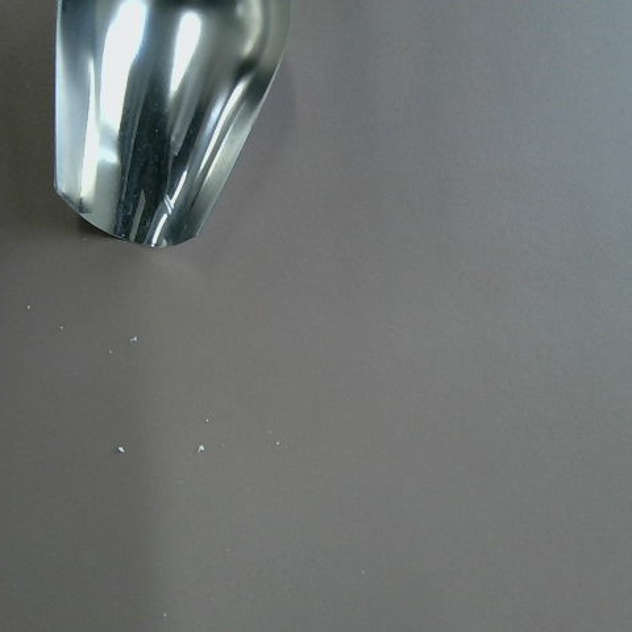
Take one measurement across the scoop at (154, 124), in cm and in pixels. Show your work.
Real span ≈ 8.8 cm
Opposite edges: (55, 124), (253, 124)
Span in pixels = 253 − 55 = 198 px
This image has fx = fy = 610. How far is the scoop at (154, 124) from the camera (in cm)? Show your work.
Depth = focal length × real span / span in pixels = 610 × 8.8 / 198 = 27.1 cm
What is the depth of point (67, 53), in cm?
25.9
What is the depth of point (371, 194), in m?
0.29
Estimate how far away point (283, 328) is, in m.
0.30
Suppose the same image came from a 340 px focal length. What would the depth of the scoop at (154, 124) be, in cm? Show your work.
Depth = focal length × real span / span in pixels = 340 × 8.8 / 198 = 15.1 cm
